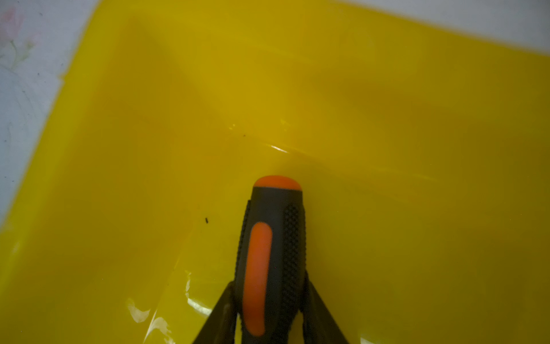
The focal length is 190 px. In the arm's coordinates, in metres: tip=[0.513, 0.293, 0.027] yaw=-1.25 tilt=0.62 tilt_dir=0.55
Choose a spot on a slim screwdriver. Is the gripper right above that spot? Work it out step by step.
Slim screwdriver: pixel (269, 238)
Spot straight below the gripper: (268, 289)
Gap right in the picture ~ 0.004 m
Gap up in the picture ~ 0.026 m
Picture right, in the arm's axes = (cos(yaw), sin(yaw)) = (cos(-1.25), sin(-1.25)) = (0.315, -0.949)
Picture up, in the arm's axes = (-sin(yaw), cos(yaw)) = (0.949, 0.315)
Move = gap right * picture right + gap up * picture up = 0.004 * (0.315, -0.949) + 0.026 * (0.949, 0.315) = (0.026, 0.004) m
New position = tip + move = (0.513, 0.293) + (0.026, 0.004) = (0.539, 0.297) m
Distance to move = sqrt(0.026**2 + 0.004**2) = 0.026 m
Lined up (within 0.02 m)? 0.026 >= 0.02, so no
